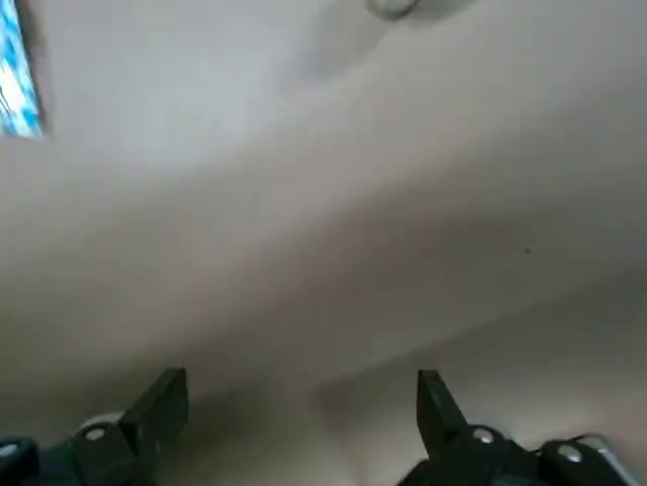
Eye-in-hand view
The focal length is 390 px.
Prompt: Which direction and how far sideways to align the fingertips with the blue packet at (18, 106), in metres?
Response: Left 0.245 metres

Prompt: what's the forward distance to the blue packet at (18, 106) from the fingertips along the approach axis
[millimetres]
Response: 177 millimetres

